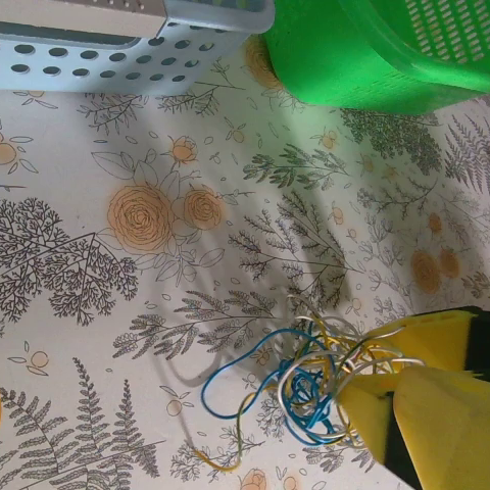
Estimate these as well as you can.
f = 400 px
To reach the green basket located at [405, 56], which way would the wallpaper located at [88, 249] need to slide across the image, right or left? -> Right.
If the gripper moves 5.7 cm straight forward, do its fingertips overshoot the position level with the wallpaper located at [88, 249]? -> Nope.
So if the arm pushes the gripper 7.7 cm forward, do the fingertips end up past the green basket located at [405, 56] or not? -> Nope.
